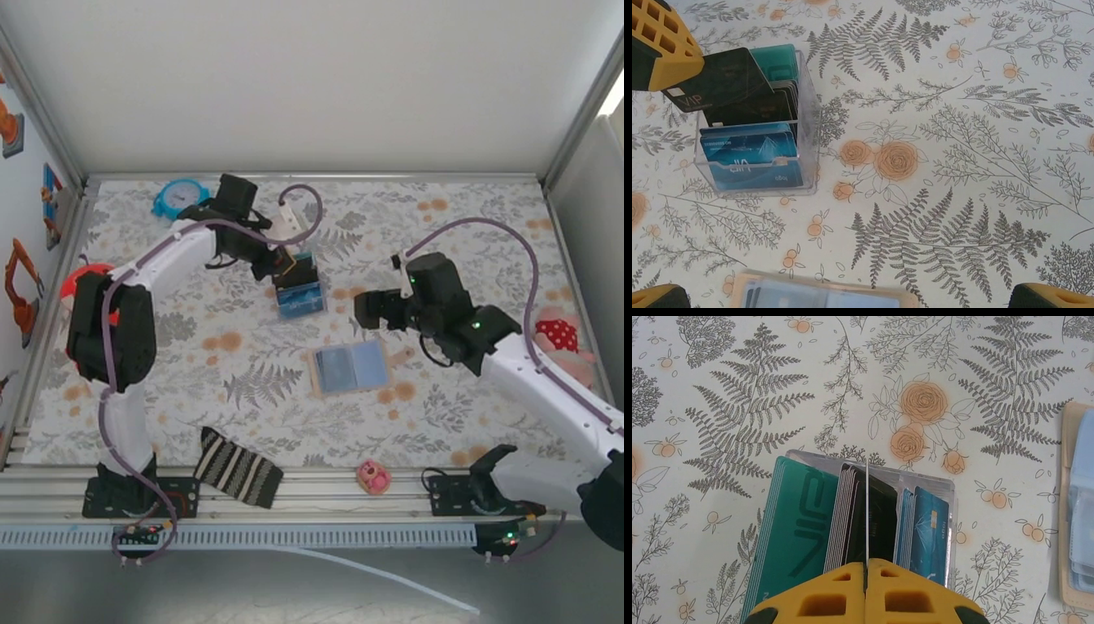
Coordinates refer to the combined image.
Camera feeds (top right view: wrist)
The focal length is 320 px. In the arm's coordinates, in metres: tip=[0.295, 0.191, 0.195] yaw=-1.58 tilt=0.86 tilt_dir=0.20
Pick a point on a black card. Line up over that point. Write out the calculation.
Black card: at (728, 86)
Where the gripper would land: (900, 307)
Gap right in the image ~ -0.116 m
Gap up in the image ~ 0.162 m
Image right, in the arm's axes = (cos(yaw), sin(yaw)) = (cos(-1.58), sin(-1.58)) = (-0.009, -1.000)
Image up, in the arm's axes = (-sin(yaw), cos(yaw)) = (1.000, -0.009)
Move = gap right * image right + gap up * image up = -0.116 * (-0.009, -1.000) + 0.162 * (1.000, -0.009) = (0.163, 0.115) m
New position = tip + move = (0.295, 0.191) + (0.163, 0.115) = (0.458, 0.306) m
Distance to move = sqrt(0.163**2 + 0.115**2) = 0.199 m
Lined up already (within 0.02 m)? 0.199 >= 0.02, so no
